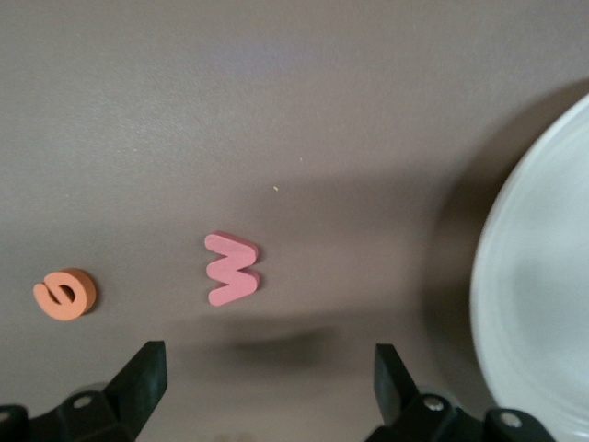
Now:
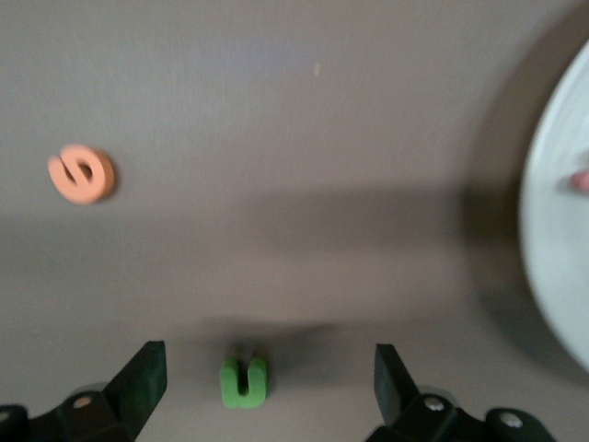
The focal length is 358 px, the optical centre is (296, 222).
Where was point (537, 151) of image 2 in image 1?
[478, 266]
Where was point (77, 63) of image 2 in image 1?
[54, 193]
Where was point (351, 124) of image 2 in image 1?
[311, 236]
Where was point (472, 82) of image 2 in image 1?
[420, 192]
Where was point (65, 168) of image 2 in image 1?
[49, 290]
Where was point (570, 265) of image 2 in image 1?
[523, 355]
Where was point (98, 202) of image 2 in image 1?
[81, 315]
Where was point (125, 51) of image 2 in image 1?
[97, 180]
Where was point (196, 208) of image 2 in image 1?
[173, 317]
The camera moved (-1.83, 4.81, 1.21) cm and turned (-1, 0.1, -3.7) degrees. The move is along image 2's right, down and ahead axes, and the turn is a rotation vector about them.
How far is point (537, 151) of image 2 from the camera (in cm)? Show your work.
Match in image 1: (478, 266)
Lens distortion: small
Without the rotation = (478, 266) rotated by (1, -0.1, 3.7) degrees = (474, 271)
Disparity in y = 271 − 151 = 120 px
Pixels from centre = 271 − 222 = 49 px
Depth = (focal length × move down − pixels from centre × move ahead) / disparity = (358 × 4.81 − 49 × 1.21) / 120 = (1721.98 − 59.29) / 120 = 1662.69 / 120 = 13.9 cm
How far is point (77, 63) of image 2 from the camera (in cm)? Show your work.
Match in image 1: (54, 193)
Lens distortion: small
Without the rotation = (54, 193) rotated by (1, -0.1, 3.7) degrees = (55, 171)
Disparity in y = 171 − 63 = 108 px
Pixels from centre = 171 − 222 = -51 px
Depth = (focal length × move down − pixels from centre × move ahead) / disparity = (358 × 4.81 − (-51) × 1.21) / 108 = (1721.98 − (-61.71)) / 108 = 1783.69 / 108 = 16.5 cm
